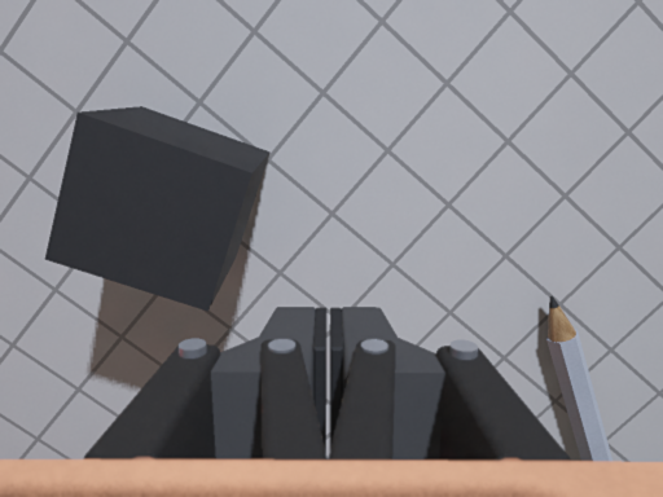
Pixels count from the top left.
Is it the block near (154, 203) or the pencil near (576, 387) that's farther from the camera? The pencil
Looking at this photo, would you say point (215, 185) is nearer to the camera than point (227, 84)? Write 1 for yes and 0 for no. 1
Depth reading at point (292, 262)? Approximately 174 mm
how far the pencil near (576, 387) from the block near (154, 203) Approximately 143 mm
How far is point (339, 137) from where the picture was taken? Approximately 163 mm
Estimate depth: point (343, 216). Approximately 170 mm
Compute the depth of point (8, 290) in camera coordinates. Approximately 175 mm
